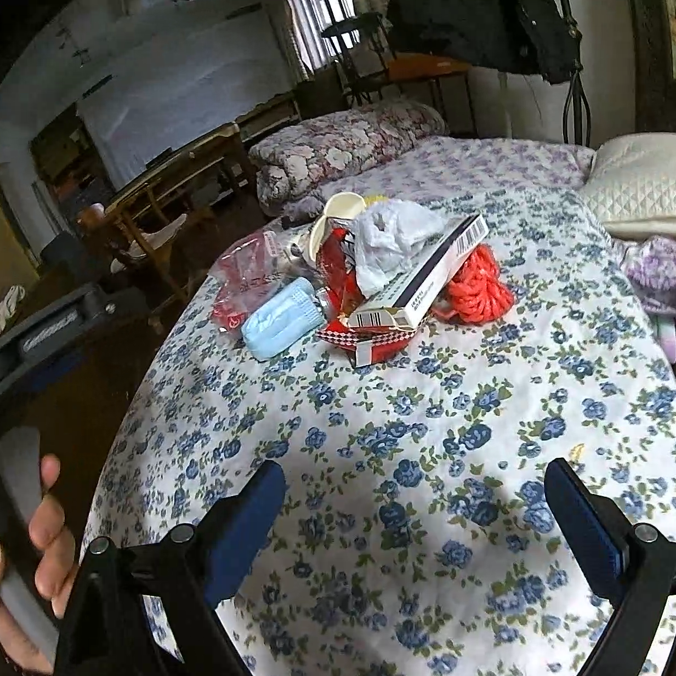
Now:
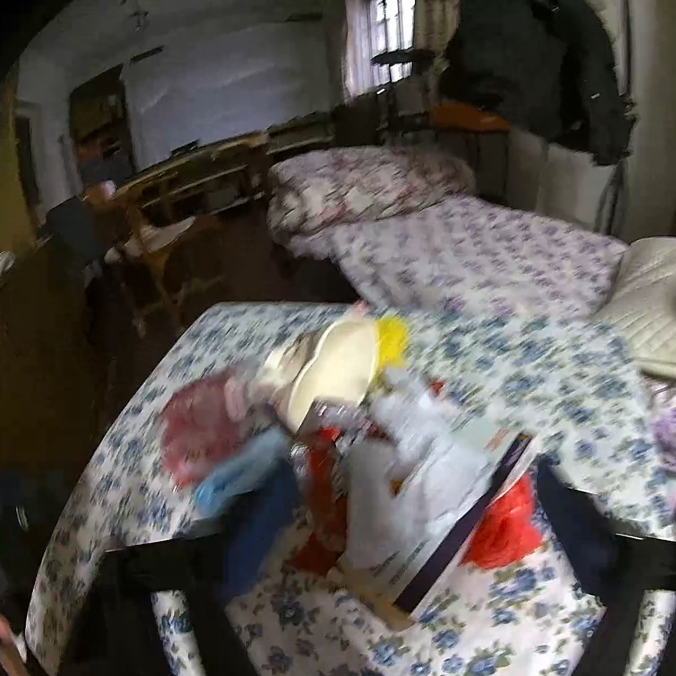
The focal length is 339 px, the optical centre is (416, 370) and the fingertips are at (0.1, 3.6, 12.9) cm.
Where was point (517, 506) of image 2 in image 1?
[483, 266]
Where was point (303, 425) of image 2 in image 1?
[320, 245]
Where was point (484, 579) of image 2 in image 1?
[476, 336]
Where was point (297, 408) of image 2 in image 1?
[316, 242]
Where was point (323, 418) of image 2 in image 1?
[334, 223]
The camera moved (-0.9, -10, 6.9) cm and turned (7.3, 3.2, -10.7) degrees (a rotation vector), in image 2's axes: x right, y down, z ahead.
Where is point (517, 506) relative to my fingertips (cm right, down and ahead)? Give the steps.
Same point in image 1: (483, 266)
Lens distortion: too large to triangulate
Depth by eye: about 15.3 cm
Right of the camera: about 5.0 cm
Down from the camera: about 6.8 cm
Offset = (right, down, depth) - fingertips = (5.0, 6.8, 15.3) - (0.1, 3.6, 12.9) = (4.9, 3.2, 2.4) cm
If I closed now, would that point be between the fingertips? no
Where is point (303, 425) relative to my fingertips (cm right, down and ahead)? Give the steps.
Same point in image 1: (320, 245)
Lens distortion: too large to triangulate
Depth by eye: about 15.3 cm
Right of the camera: about -5.4 cm
Down from the camera: about 2.6 cm
Offset = (right, down, depth) - fingertips = (-5.4, 2.6, 15.3) - (0.1, 3.6, 12.9) = (-5.5, -1.0, 2.4) cm
If I closed now, would that point be between the fingertips? no
